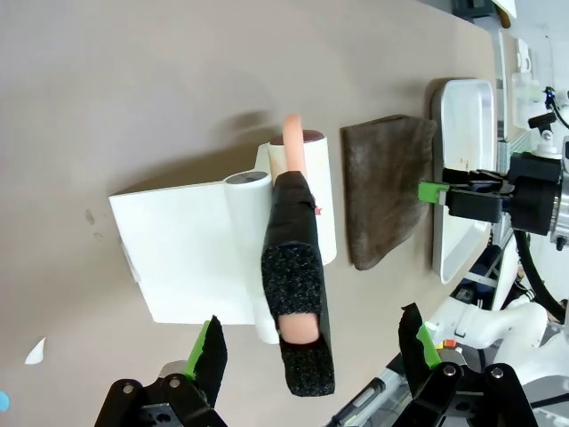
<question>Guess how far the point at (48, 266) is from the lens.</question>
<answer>17.2cm.</answer>
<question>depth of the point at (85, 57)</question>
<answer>15.9cm.</answer>
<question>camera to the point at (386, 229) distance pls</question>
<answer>39.4cm.</answer>
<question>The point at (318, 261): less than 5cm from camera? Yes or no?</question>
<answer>No.</answer>
